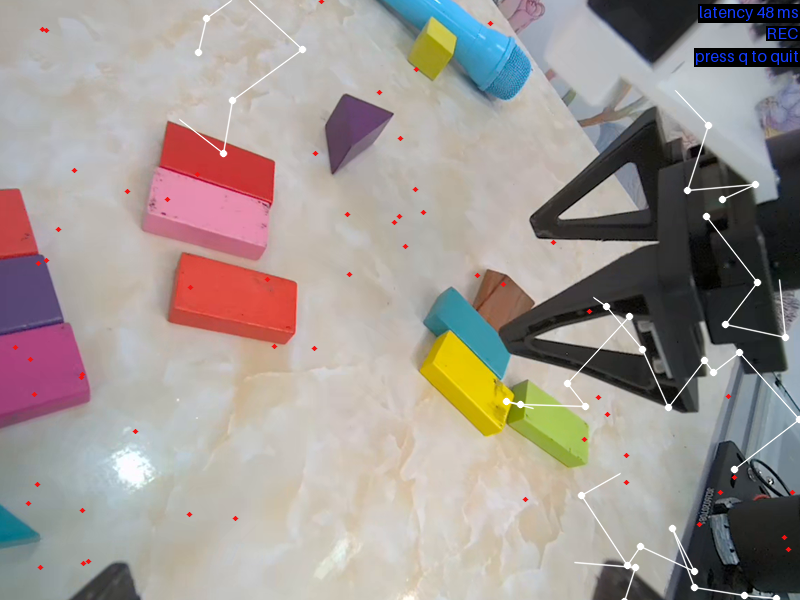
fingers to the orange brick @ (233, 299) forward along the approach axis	6 inches
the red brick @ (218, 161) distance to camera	10 inches
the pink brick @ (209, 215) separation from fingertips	8 inches
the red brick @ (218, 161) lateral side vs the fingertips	Left
